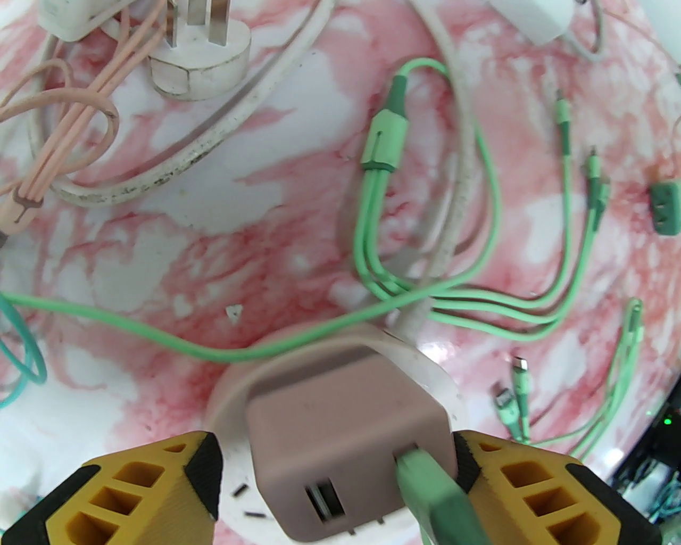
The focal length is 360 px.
depth reading for the point at (389, 205) (millimetres) = 135
spatial distance the point at (476, 185) to the point at (389, 205) (millimetres) = 43
the point at (451, 79) camera depth (millimetres) = 135
straight-line distance the point at (112, 52) to the point at (175, 205) (millimetres) = 75
closer to viewer the point at (112, 52) vs the point at (514, 409) = point at (112, 52)
